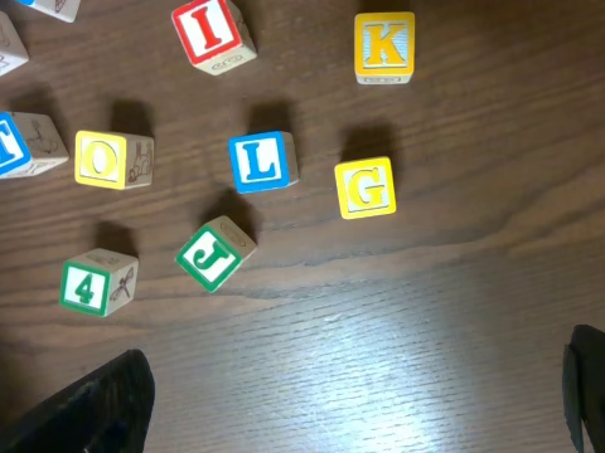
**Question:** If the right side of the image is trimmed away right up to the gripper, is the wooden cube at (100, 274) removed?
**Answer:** no

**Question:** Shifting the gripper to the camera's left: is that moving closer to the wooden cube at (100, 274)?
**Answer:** yes

